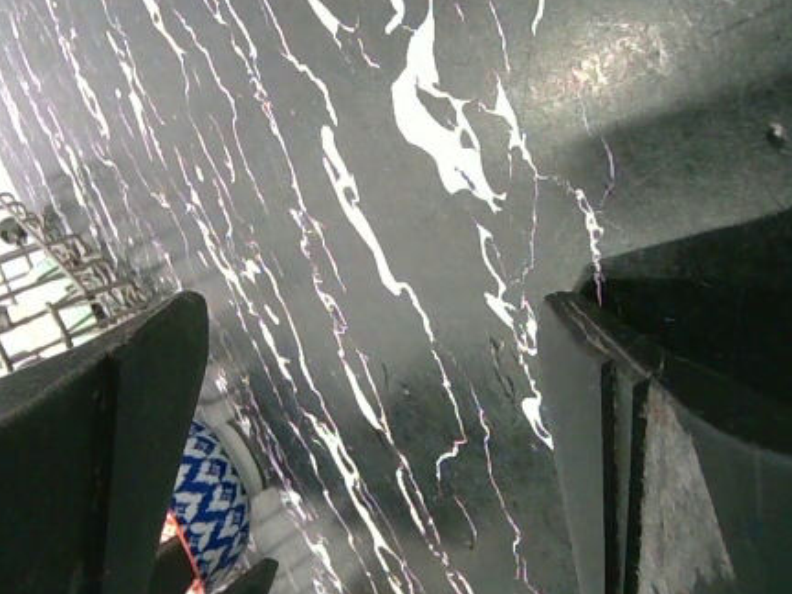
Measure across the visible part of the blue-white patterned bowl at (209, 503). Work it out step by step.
True size ~ 4.3 cm
Opposite edges: (175, 516), (244, 486)
Apparent size = sqrt((244 - 175)**2 + (516 - 486)**2) = 75 px
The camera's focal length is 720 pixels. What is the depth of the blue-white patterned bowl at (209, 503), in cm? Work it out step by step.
Depth = focal length * true size / apparent size = 720 * 4.3 / 75 = 41.3 cm
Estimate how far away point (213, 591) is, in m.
0.404
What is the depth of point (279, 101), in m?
0.222
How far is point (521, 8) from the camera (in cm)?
13.0
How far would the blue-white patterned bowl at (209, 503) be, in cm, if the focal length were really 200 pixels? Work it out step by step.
Depth = focal length * true size / apparent size = 200 * 4.3 / 75 = 11.5 cm
